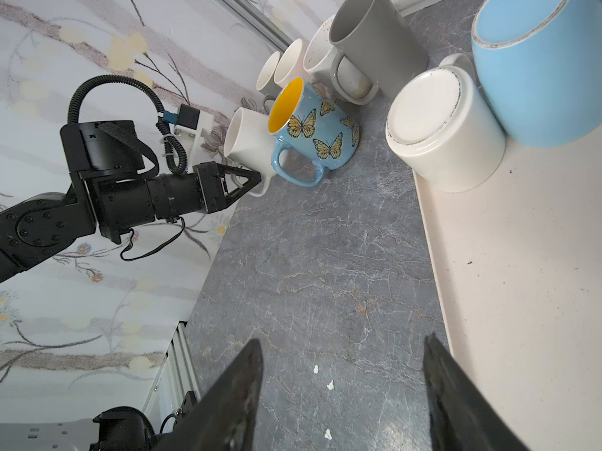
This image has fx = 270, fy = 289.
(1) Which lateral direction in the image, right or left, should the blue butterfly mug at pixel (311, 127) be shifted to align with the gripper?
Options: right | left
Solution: right
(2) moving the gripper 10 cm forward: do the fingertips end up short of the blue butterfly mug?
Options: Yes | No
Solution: Yes
